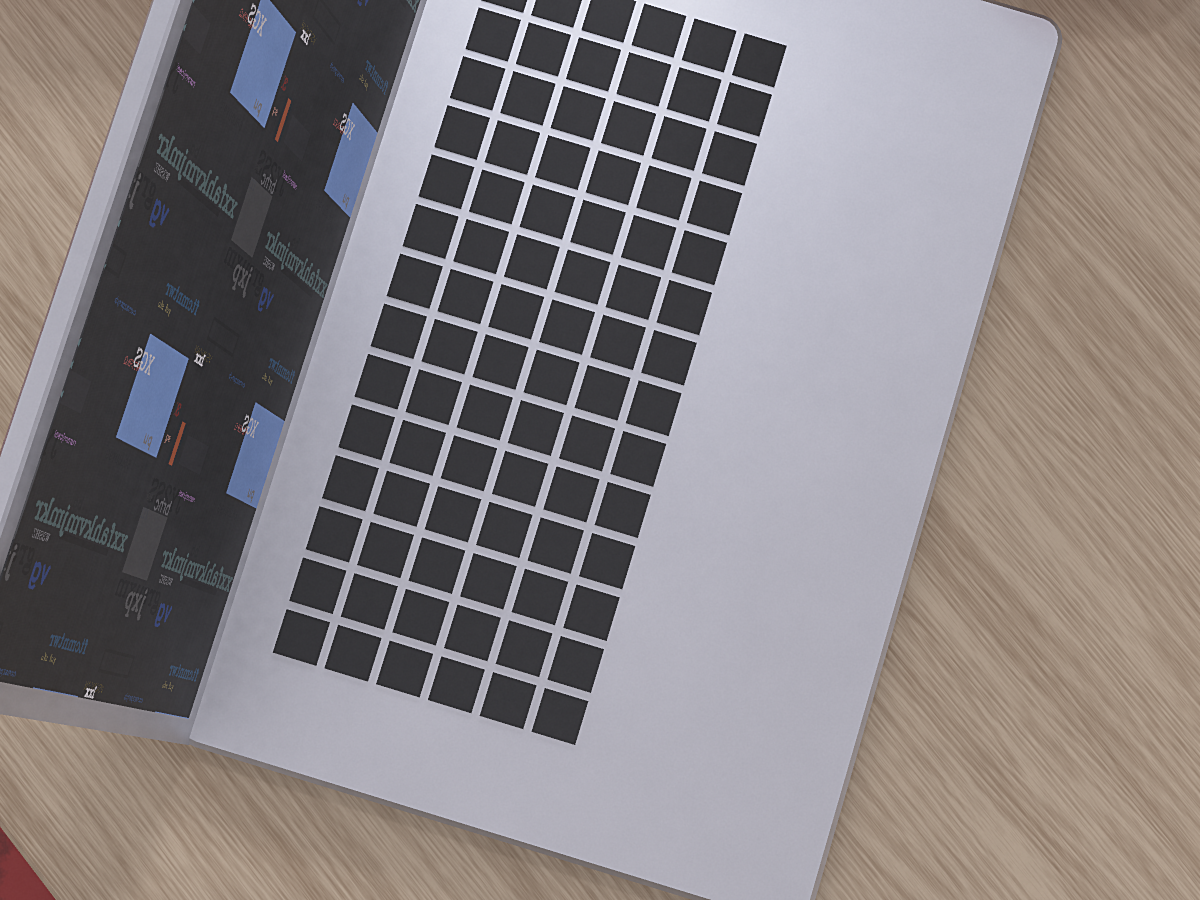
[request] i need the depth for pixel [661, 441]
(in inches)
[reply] About 34.5 inches
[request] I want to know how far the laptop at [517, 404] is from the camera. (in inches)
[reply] About 34.6 inches
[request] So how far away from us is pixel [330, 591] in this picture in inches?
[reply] About 34.2 inches
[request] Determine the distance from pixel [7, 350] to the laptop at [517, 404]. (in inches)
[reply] About 7.3 inches
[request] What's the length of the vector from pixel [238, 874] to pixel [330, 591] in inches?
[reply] About 4.1 inches
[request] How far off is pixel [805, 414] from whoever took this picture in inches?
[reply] About 34.6 inches
